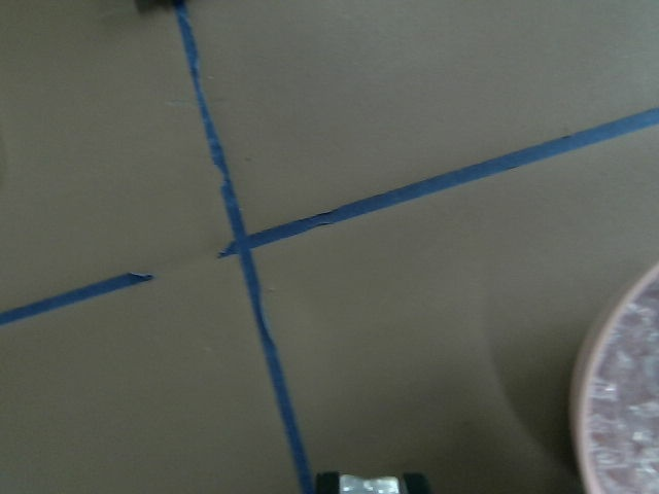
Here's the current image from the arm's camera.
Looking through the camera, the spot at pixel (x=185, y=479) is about 343 mm away.
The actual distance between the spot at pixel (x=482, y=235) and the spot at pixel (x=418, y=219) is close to 43 mm.
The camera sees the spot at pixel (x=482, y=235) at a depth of 313 mm.
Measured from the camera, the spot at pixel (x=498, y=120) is 315 mm away.
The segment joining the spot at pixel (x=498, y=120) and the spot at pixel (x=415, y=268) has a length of 112 mm.
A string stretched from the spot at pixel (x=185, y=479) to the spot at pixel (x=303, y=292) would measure 160 mm.
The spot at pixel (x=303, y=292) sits 334 mm from the camera.
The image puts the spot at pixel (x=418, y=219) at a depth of 322 mm.
